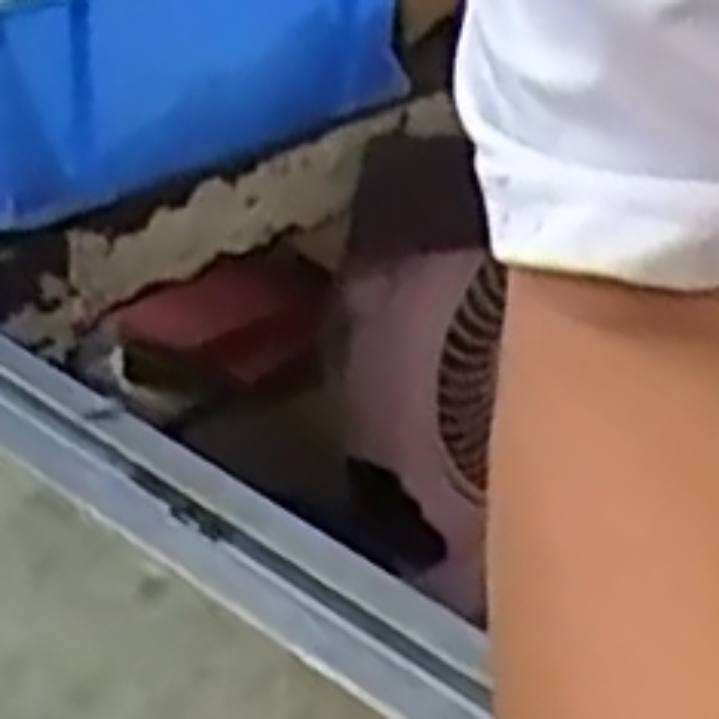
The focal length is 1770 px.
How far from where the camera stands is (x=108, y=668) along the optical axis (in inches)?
17.27

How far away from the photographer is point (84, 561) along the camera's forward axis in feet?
1.53

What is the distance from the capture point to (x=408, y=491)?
0.93 m

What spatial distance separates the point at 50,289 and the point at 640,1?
13.26 inches

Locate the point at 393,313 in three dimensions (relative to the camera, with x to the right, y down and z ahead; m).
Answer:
(0.017, -0.023, 0.913)

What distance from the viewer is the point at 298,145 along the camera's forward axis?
2.161ft

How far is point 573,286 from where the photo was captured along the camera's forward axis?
32.7 centimetres

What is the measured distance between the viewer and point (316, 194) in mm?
693

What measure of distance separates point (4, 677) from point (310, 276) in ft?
2.14

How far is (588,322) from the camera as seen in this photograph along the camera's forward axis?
322 millimetres

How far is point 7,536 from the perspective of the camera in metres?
0.48

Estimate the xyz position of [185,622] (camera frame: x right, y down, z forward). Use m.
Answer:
(-0.045, 0.068, 0.452)

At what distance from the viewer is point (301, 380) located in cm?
100.2

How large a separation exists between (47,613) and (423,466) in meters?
0.49

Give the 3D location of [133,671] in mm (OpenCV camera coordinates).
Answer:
(-56, 77, 434)

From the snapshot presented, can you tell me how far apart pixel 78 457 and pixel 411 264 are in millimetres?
426

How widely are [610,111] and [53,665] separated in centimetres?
20.9

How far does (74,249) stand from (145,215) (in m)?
0.03
